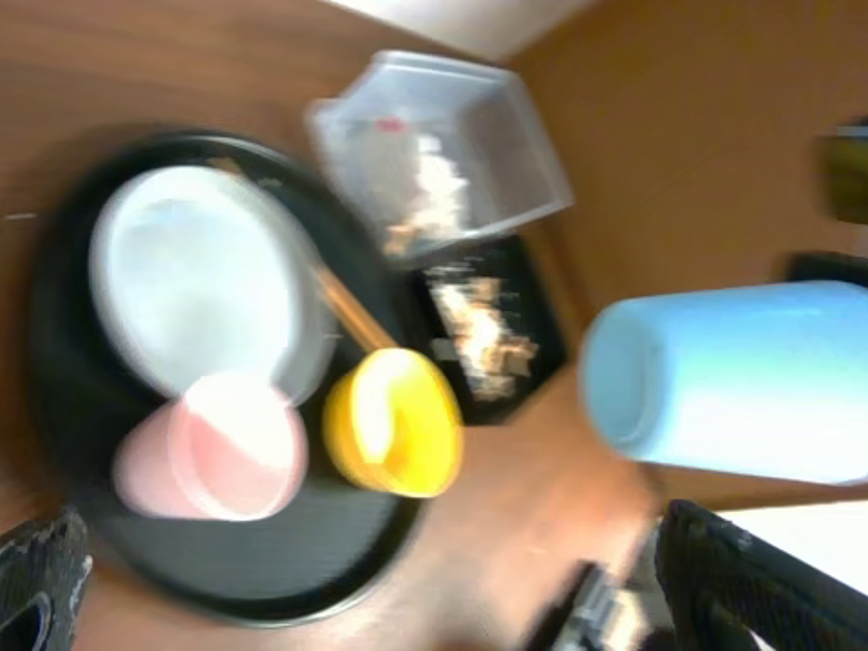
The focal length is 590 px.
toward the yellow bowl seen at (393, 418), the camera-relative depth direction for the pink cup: farther
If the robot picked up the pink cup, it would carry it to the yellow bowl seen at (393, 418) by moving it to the right in the frame.
